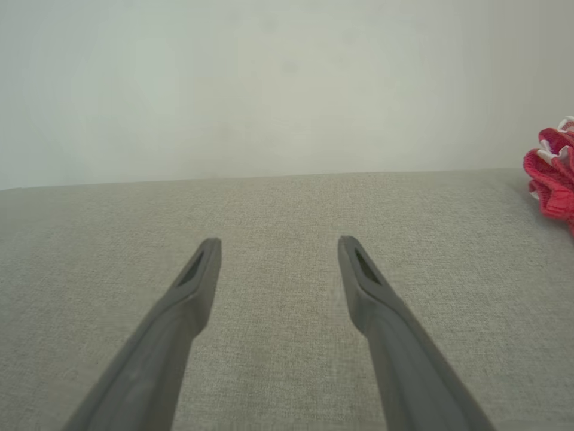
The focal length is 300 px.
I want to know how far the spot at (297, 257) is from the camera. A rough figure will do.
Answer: Approx. 0.23 metres.
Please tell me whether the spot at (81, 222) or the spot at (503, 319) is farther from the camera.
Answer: The spot at (81, 222).
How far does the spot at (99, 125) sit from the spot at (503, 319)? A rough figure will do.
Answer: Approx. 0.66 metres.
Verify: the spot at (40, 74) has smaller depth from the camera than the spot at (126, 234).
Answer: No.
